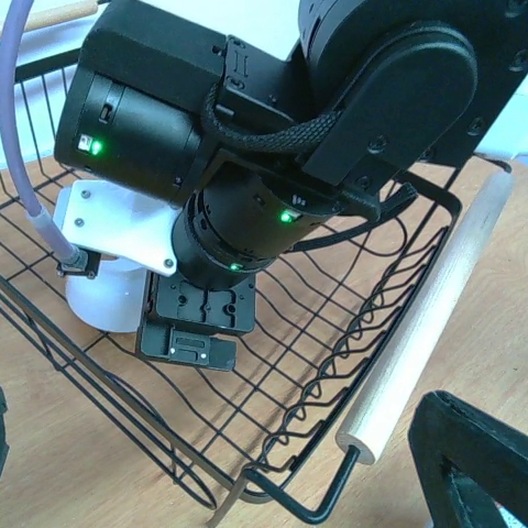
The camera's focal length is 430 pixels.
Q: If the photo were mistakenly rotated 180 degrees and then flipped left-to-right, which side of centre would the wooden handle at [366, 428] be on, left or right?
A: Right.
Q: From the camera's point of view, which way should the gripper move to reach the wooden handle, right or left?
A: Right.
